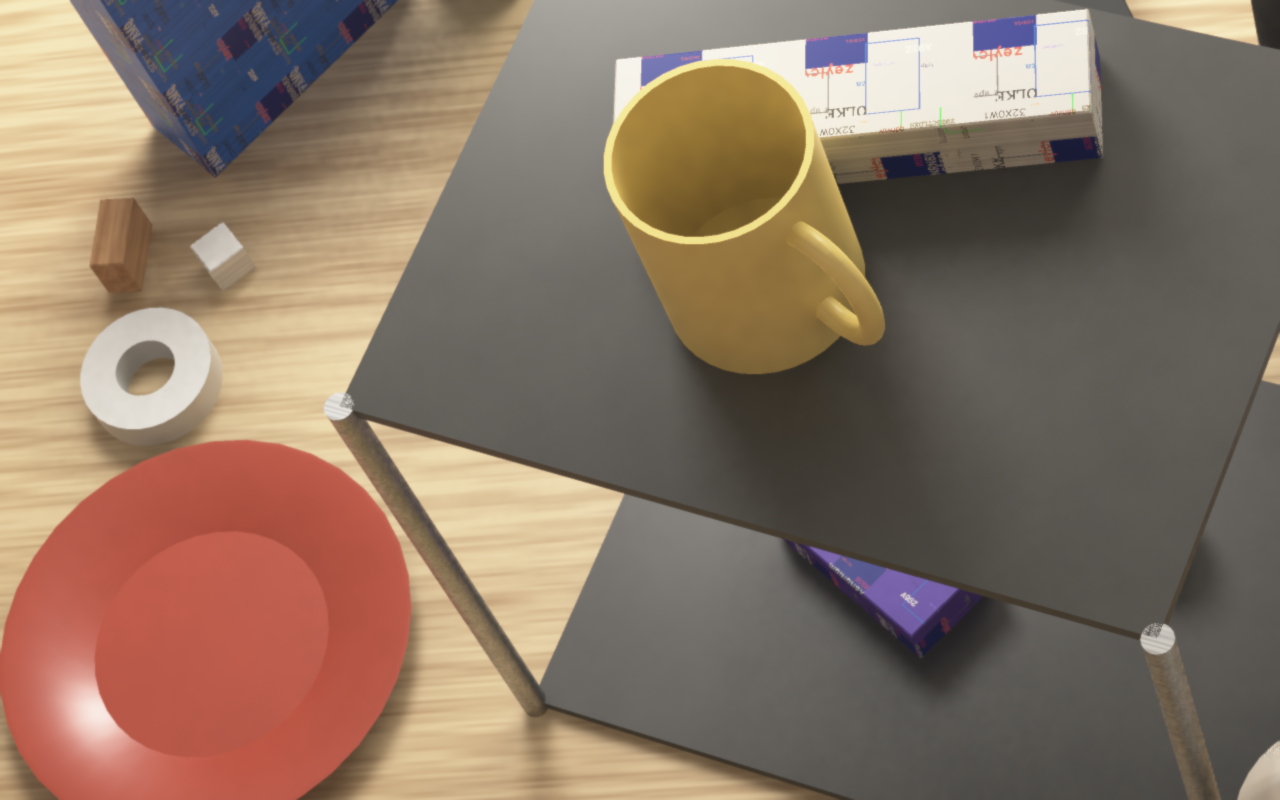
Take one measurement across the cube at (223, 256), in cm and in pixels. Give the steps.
Real size ≈ 2.8 cm
Edges: (206, 234), (239, 278)
Apparent size = √((239 − 206)² + (278 − 234)²) = 55 px
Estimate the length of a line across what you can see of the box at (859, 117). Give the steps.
Real size ≈ 5.9 cm
Edges: (850, 35), (866, 180)
Apparent size = √((866 − 850)² + (180 − 35)²) = 146 px
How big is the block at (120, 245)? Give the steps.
Real size ≈ 4.9 cm
Edges: (113, 292), (128, 198)
Apparent size = √((128 − 113)² + (292 − 198)²) = 95 px
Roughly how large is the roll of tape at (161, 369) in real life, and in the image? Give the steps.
Real size ≈ 6.9 cm
Edges: (97, 417), (206, 336)
Apparent size = √((206 − 97)² + (417 − 336)²) = 136 px
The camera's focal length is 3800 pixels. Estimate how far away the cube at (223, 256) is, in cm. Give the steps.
Depth = focal length × real size / apparent size = 3800 × 2.8 / 55 = 193.5 cm
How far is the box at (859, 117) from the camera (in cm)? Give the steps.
Depth = focal length × real size / apparent size = 3800 × 5.9 / 146 = 153.6 cm
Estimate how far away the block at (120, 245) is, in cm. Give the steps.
Depth = focal length × real size / apparent size = 3800 × 4.9 / 95 = 196.0 cm
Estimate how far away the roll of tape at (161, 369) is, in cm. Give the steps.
Depth = focal length × real size / apparent size = 3800 × 6.9 / 136 = 192.8 cm
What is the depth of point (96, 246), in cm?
196.3
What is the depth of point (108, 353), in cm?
194.3
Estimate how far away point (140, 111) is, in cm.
203.4
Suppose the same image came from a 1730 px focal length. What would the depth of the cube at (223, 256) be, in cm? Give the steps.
Depth = focal length × real size / apparent size = 1730 × 2.8 / 55 = 88.1 cm
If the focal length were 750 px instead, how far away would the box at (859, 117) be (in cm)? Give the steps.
Depth = focal length × real size / apparent size = 750 × 5.9 / 146 = 30.3 cm
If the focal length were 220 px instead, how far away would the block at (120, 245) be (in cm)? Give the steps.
Depth = focal length × real size / apparent size = 220 × 4.9 / 95 = 11.3 cm
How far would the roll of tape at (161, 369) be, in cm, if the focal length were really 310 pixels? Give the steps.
Depth = focal length × real size / apparent size = 310 × 6.9 / 136 = 15.7 cm
